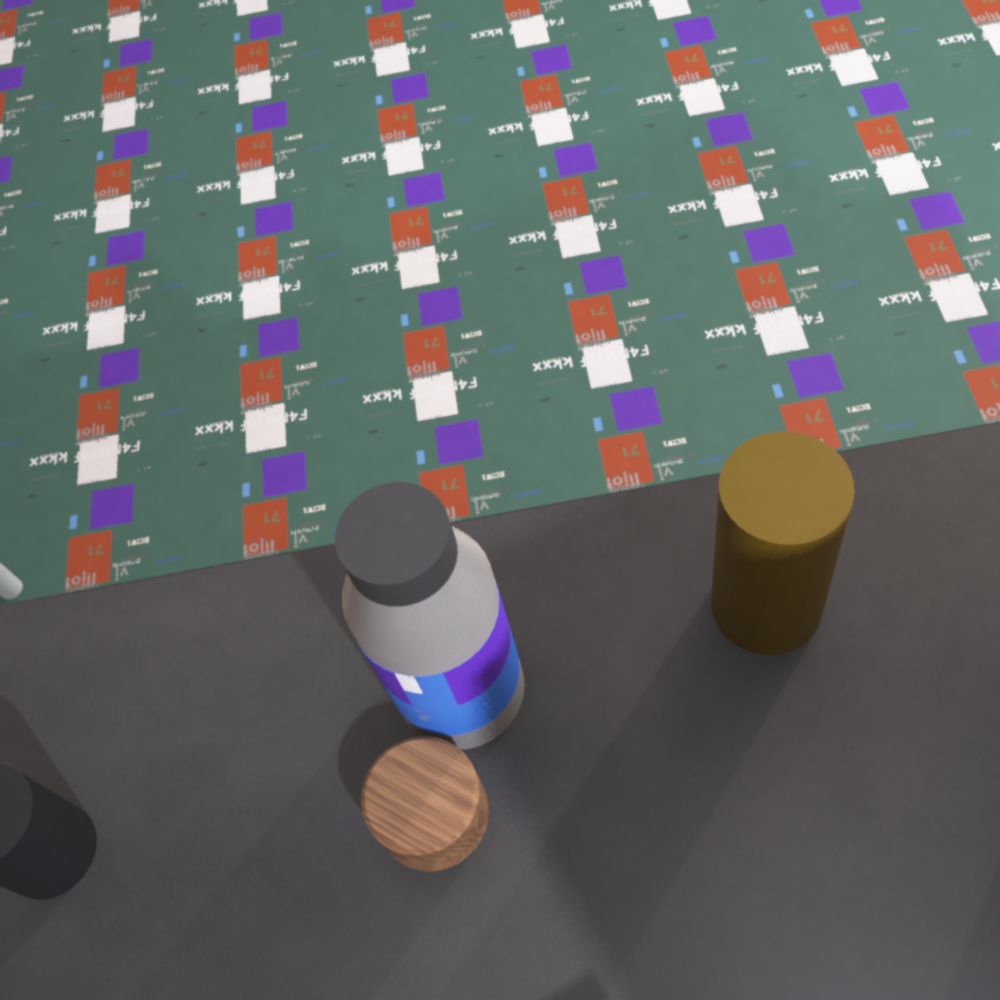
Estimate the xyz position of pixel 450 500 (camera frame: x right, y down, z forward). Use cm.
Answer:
(-6.0, 0.1, 137.2)

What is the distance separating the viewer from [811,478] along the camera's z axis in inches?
12.56

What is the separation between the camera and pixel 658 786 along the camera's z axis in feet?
1.18

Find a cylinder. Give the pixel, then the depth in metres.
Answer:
(425, 803), 0.342 metres

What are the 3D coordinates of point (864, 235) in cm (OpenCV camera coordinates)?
(48.0, -34.8, 149.4)

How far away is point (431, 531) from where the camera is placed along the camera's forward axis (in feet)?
0.95

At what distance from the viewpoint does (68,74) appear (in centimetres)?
188.9

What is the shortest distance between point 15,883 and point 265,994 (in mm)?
84

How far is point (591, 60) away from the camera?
5.699 feet

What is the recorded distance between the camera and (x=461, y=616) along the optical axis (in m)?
0.30

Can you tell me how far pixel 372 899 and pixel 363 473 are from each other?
1074 mm

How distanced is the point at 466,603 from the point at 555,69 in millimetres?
1591

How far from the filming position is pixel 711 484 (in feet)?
1.35

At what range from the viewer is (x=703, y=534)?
0.40m

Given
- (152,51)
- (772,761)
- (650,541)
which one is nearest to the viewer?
(772,761)

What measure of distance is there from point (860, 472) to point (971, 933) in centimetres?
15.7

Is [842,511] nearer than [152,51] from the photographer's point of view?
Yes

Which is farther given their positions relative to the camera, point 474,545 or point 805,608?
point 805,608
